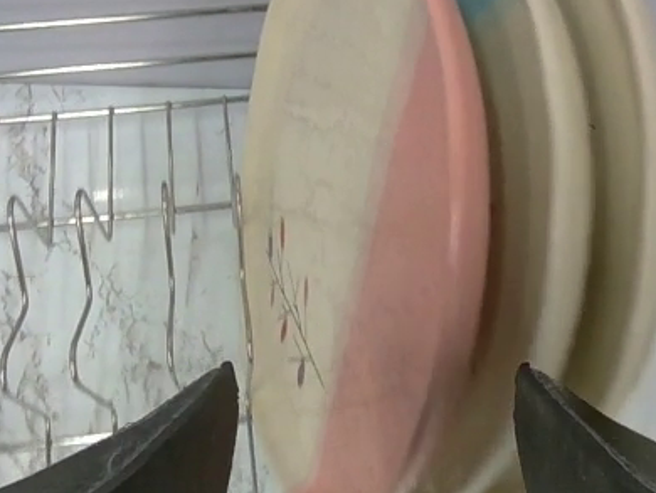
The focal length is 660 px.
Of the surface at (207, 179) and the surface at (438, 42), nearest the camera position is the surface at (438, 42).
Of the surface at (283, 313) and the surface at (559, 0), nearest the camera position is the surface at (559, 0).
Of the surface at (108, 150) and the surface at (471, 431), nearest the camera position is the surface at (471, 431).
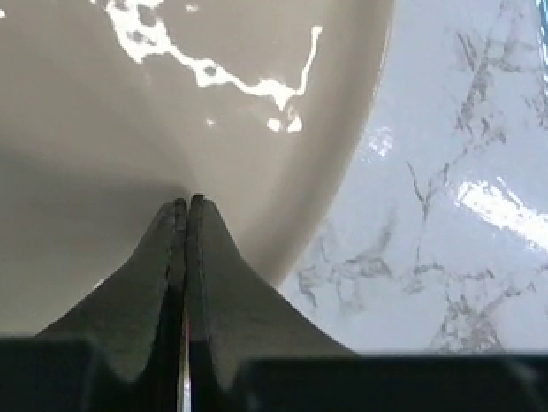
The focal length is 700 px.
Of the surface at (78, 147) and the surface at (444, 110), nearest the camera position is the surface at (78, 147).
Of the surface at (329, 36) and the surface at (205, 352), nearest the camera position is the surface at (205, 352).
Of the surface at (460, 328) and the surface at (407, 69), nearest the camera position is the surface at (407, 69).
